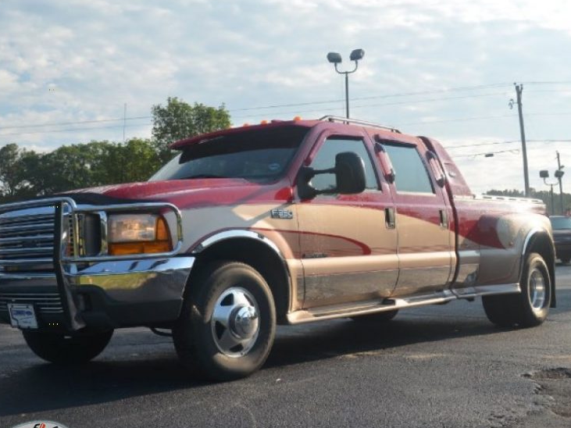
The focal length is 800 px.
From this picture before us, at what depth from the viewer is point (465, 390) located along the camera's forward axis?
16.9 feet

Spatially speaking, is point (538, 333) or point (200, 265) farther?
point (538, 333)

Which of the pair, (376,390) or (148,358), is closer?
(376,390)

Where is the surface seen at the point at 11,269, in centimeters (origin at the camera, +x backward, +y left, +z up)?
(-558, 192, -39)

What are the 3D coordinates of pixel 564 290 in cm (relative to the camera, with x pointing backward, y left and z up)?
(-1367, -471, -130)

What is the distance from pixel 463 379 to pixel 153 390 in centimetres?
210

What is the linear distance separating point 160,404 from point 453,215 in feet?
13.4

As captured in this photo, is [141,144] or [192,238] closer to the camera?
[192,238]

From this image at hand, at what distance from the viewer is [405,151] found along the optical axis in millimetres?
7785

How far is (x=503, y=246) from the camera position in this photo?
28.0ft

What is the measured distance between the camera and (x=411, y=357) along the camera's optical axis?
6.55 m

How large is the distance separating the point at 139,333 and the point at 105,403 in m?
4.32

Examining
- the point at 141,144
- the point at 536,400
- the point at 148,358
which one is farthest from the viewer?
the point at 141,144

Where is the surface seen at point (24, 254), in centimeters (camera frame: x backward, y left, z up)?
(-548, 179, -28)

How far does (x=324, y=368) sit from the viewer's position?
20.0 feet

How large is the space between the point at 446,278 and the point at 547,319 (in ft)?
7.76

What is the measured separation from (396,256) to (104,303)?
2892mm

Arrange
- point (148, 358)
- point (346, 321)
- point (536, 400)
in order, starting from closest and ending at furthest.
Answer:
point (536, 400)
point (148, 358)
point (346, 321)

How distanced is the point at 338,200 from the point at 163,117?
5669 centimetres

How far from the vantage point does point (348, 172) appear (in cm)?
609

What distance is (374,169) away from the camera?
23.6 feet

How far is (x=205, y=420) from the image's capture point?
14.3 feet

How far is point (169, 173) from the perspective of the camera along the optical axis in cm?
703
